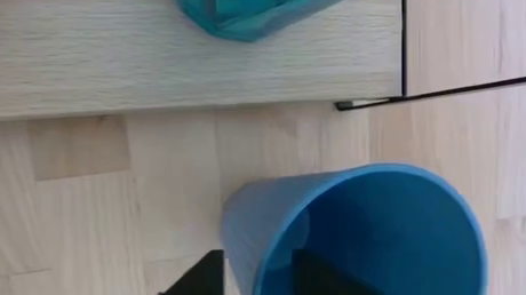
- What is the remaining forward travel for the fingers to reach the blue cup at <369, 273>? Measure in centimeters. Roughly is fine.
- about 5cm
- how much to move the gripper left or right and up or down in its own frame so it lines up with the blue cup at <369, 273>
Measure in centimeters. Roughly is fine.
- 6cm right, 3cm down
